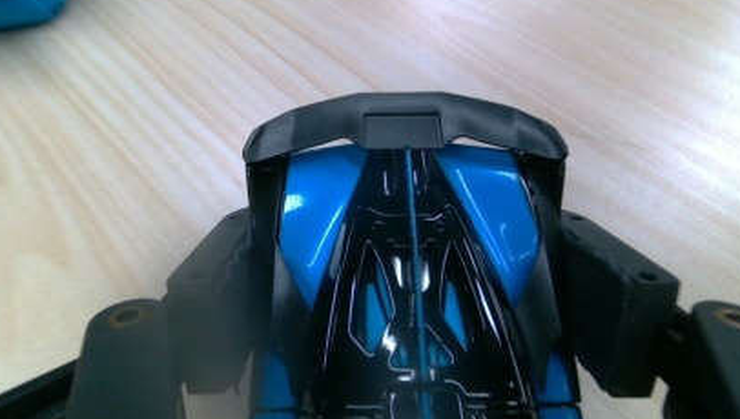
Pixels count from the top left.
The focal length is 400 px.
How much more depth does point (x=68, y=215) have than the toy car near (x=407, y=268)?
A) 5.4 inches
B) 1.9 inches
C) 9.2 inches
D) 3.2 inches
B
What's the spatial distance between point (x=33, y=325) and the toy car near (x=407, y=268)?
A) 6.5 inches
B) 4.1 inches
B
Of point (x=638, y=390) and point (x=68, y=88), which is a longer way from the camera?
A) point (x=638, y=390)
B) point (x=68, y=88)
B
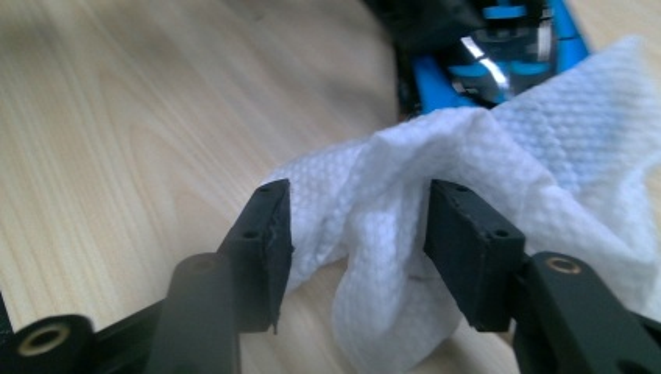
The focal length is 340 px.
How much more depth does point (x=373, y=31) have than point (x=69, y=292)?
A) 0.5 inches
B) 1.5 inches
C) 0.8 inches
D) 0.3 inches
B
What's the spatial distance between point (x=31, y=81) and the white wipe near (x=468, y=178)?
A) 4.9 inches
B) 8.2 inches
B
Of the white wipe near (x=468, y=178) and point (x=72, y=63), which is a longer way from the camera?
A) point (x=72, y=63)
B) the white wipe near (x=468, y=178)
A
